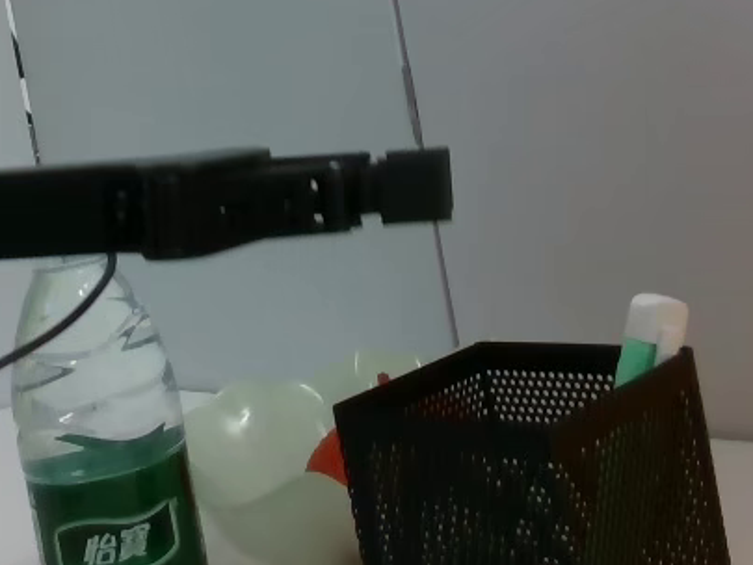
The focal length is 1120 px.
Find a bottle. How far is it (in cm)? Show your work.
Location: (106, 450)
Edge pixels: (19, 448), (182, 420)
Span in pixels = sqrt((182 - 19)^2 + (448 - 420)^2) = 165 px
Actual span: about 5.8 cm
Depth = focal length * actual span / span in pixels = 1120 * 5.8 / 165 = 39.4 cm
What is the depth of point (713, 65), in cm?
54.4
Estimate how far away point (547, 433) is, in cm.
26.4
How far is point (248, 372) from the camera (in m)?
0.823
